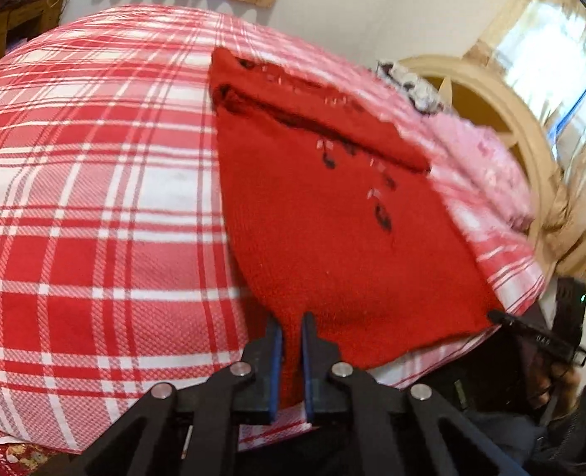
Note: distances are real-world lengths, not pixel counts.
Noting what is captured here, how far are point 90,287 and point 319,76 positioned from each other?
0.656 metres

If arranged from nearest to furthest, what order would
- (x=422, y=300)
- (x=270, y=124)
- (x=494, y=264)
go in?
(x=422, y=300) < (x=270, y=124) < (x=494, y=264)

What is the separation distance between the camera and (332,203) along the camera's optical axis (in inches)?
8.99

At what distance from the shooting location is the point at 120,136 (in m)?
0.172

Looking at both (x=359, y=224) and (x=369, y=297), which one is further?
(x=359, y=224)

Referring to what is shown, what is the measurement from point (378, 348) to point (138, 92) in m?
0.353

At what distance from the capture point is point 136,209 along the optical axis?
0.489 ft

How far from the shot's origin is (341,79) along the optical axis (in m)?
0.661

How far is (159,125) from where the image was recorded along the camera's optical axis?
20.0 centimetres

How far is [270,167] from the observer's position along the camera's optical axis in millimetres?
216

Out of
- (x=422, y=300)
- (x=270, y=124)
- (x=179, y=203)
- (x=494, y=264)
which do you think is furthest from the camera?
(x=494, y=264)

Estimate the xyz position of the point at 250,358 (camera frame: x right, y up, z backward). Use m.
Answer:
(-0.016, -0.044, -0.086)

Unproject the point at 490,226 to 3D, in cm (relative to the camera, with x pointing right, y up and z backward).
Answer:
(44.4, 3.5, -44.4)

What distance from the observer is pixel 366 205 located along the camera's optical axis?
0.835ft

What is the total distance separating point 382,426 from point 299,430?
0.114 meters

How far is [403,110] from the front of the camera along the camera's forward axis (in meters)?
0.823

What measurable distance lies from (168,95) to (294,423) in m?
0.339

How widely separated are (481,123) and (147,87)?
1501 millimetres

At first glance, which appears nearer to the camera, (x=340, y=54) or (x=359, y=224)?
(x=359, y=224)

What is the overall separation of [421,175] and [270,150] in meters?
0.290

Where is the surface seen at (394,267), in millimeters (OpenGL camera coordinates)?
(93, -26, -219)

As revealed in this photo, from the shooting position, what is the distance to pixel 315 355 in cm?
8.8

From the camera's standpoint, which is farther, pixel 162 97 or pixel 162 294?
pixel 162 97
